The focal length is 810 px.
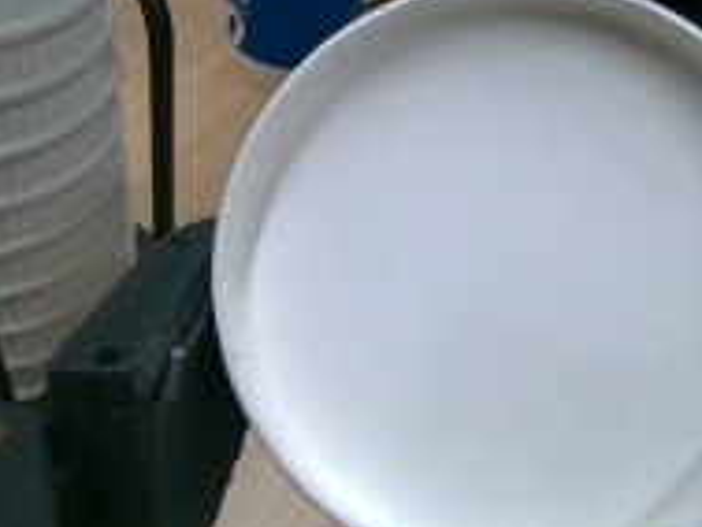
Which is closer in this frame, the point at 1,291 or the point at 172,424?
the point at 172,424

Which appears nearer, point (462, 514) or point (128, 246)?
point (462, 514)

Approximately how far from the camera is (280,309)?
8.1 centimetres

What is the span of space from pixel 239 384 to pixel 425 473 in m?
0.019

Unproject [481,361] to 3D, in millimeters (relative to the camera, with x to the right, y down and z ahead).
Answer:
(13, 9, 77)

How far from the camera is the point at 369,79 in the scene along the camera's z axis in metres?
0.079

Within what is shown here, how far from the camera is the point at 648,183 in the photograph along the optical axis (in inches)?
2.98

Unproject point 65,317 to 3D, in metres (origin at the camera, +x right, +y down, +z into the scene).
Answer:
(-0.080, 0.015, 0.236)

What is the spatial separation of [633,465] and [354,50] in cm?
4.7

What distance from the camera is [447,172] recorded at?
0.079 meters

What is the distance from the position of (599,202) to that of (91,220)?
174mm

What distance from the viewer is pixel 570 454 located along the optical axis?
0.244ft

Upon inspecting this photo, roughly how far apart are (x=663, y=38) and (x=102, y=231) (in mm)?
186

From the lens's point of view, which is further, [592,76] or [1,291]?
[1,291]

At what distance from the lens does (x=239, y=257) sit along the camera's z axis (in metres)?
0.080

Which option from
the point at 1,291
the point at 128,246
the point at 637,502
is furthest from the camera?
the point at 128,246

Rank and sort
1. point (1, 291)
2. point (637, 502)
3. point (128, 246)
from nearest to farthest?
point (637, 502) → point (1, 291) → point (128, 246)

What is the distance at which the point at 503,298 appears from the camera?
0.254 feet

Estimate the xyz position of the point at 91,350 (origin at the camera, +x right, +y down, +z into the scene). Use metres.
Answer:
(-0.023, 0.008, 0.074)

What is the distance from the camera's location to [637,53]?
0.245 feet

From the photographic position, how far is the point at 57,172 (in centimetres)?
20.4
